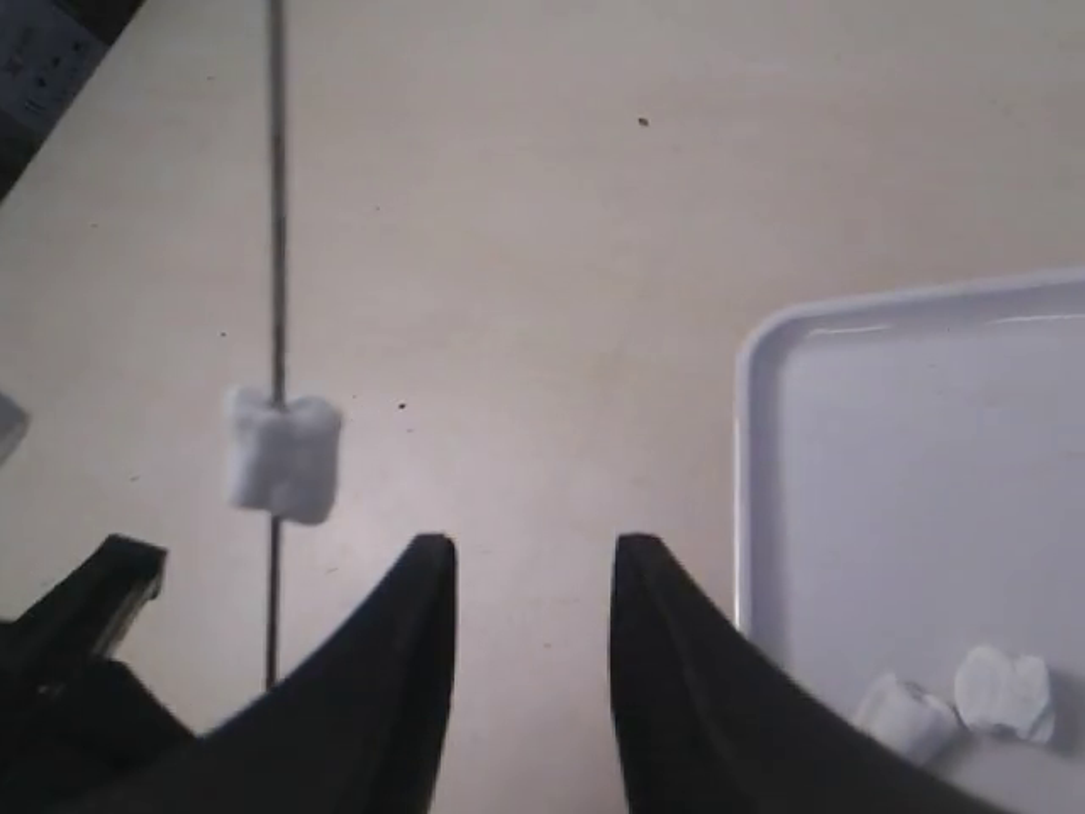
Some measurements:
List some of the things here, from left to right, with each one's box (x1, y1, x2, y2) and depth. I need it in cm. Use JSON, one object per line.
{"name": "thin skewer", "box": [264, 0, 288, 689], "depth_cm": 72.4}
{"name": "white tray", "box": [734, 271, 1085, 814], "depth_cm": 32.2}
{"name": "white marshmallow", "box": [853, 673, 960, 765], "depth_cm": 28.1}
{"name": "white marshmallow", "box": [954, 646, 1054, 744], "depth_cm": 27.6}

